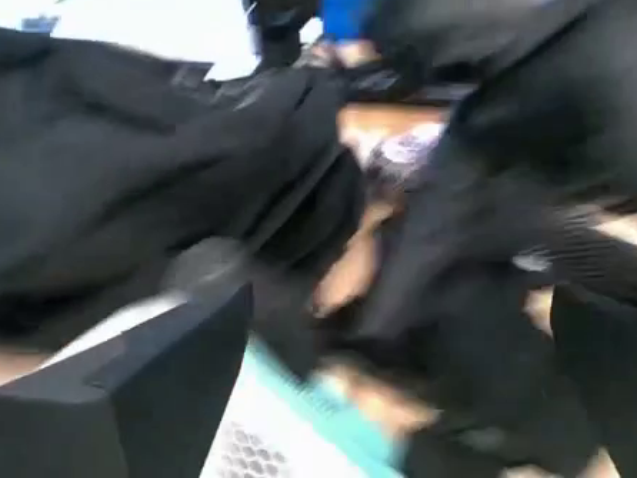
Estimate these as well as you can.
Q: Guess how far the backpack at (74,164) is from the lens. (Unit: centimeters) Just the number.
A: 25.4
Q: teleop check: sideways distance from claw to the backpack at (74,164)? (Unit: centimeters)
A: 17.0 to the left
